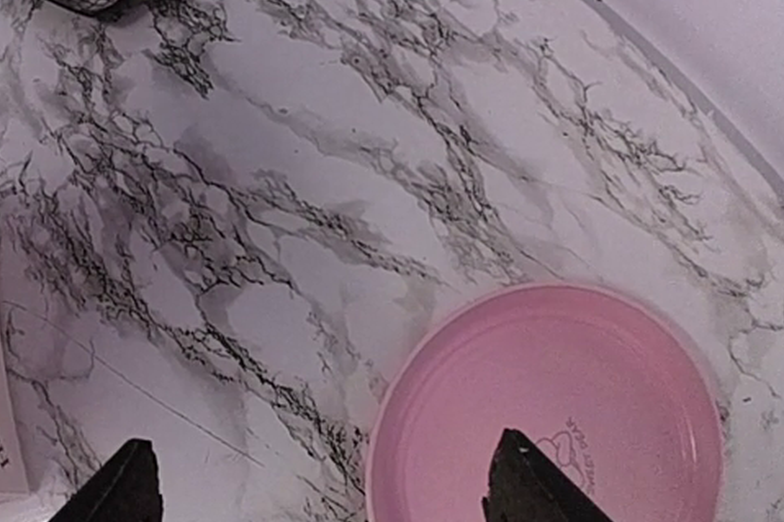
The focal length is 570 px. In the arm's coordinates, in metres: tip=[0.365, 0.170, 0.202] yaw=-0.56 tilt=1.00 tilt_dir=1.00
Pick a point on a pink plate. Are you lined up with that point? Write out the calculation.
Pink plate: pixel (563, 364)
Spot straight below the gripper: (318, 486)
Gap right in the image ≈ 0.136 m
Gap up in the image ≈ 0.056 m
Image right, in the arm's axes = (cos(yaw), sin(yaw)) = (cos(-0.56), sin(-0.56)) = (0.847, -0.531)
Image up, in the arm's axes = (-sin(yaw), cos(yaw)) = (0.531, 0.847)
Move = gap right × image right + gap up × image up = 0.136 × (0.847, -0.531) + 0.056 × (0.531, 0.847) = (0.145, -0.025) m
Goal = tip + move = (0.365, 0.170) + (0.145, -0.025) = (0.510, 0.145) m
Length of the move = √(0.145² + (-0.025)²) = 0.147 m
Lined up (within 0.02 m)? 0.147 ≥ 0.02, so no
